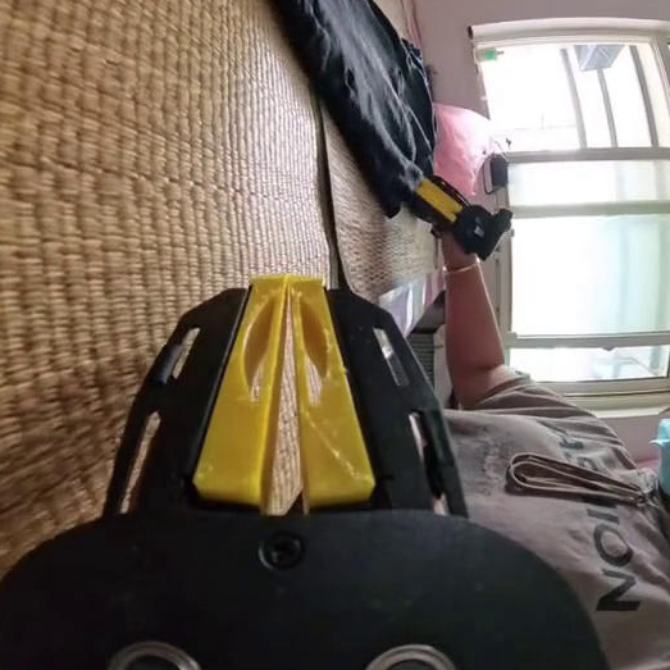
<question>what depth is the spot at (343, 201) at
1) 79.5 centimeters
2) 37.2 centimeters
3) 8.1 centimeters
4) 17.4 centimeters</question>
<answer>2) 37.2 centimeters</answer>
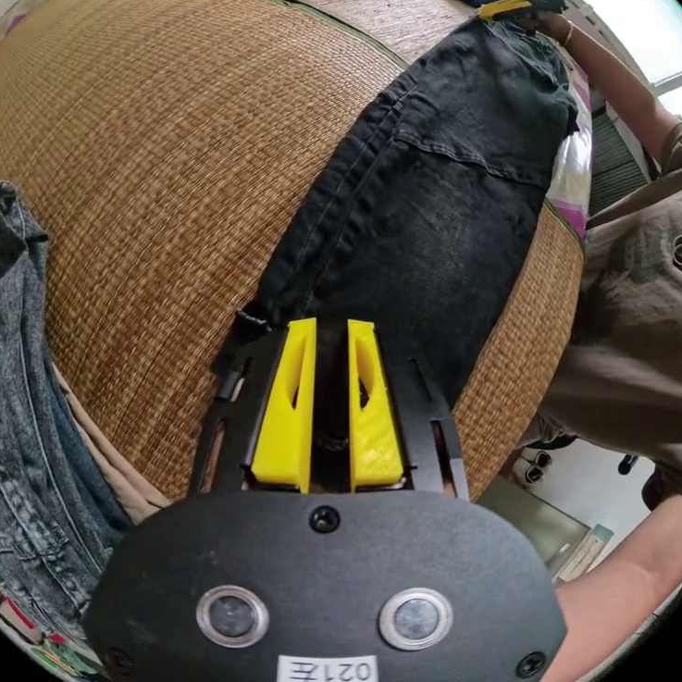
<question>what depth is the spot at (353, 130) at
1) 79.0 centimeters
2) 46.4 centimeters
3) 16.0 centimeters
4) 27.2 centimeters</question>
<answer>3) 16.0 centimeters</answer>
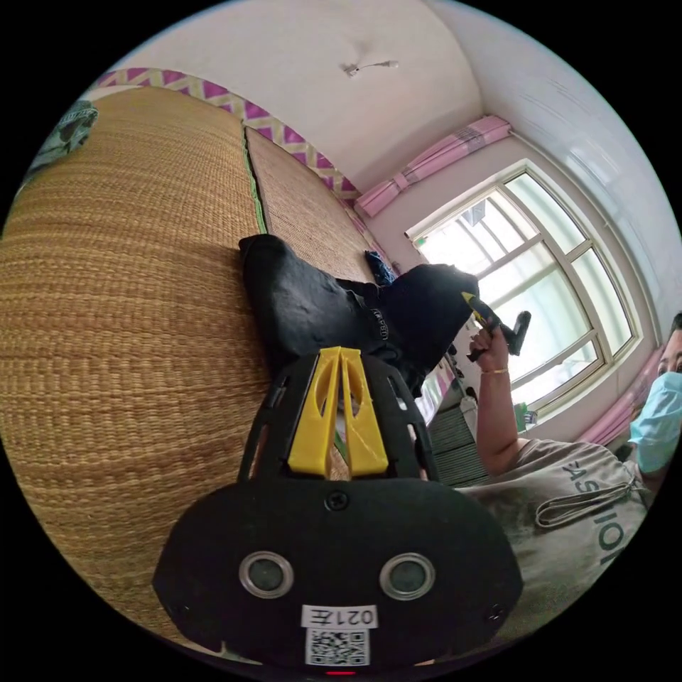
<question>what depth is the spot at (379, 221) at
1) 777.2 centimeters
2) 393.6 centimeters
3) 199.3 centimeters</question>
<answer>3) 199.3 centimeters</answer>
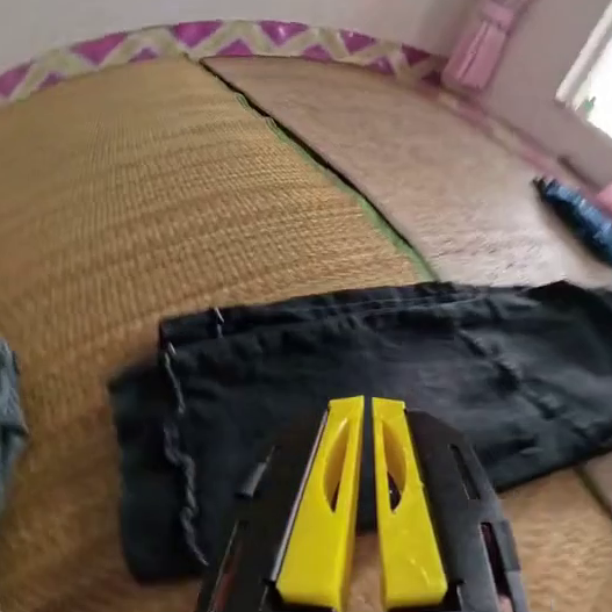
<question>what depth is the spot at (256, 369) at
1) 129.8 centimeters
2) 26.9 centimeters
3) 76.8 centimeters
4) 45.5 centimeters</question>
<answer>2) 26.9 centimeters</answer>
